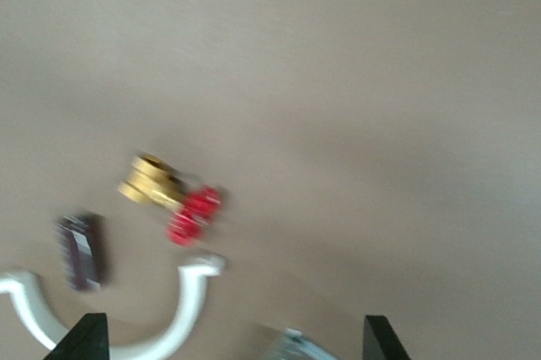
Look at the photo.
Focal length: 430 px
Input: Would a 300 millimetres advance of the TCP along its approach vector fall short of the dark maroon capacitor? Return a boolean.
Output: false
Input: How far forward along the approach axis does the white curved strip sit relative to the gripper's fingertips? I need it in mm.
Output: 205 millimetres forward.
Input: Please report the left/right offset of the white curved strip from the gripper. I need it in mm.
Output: 200 millimetres to the left, approximately.
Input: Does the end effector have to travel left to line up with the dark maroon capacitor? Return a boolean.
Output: true
